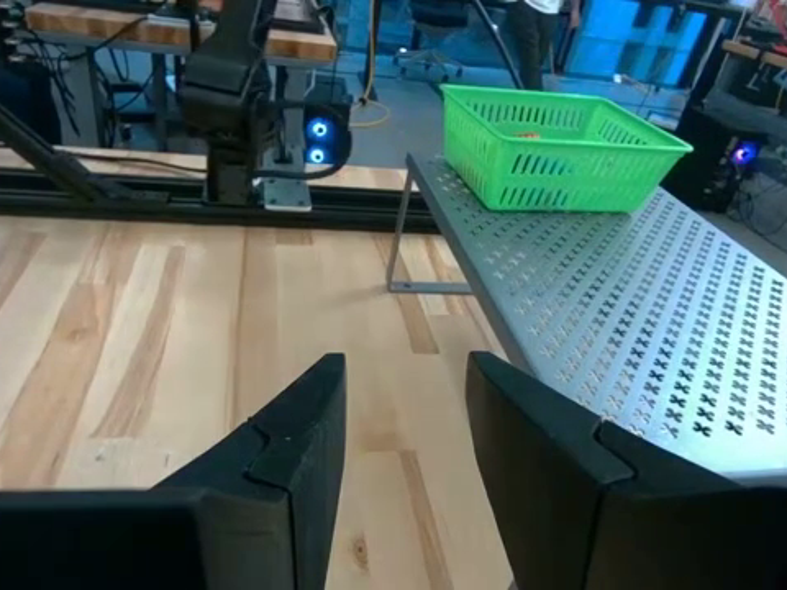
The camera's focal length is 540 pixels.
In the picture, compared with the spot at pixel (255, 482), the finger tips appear higher.
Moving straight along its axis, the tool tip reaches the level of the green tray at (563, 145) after 10.2in.
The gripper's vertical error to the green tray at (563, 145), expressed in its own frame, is 0.9in up.
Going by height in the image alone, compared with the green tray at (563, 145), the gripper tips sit lower.
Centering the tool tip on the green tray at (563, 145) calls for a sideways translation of 4.5in right.
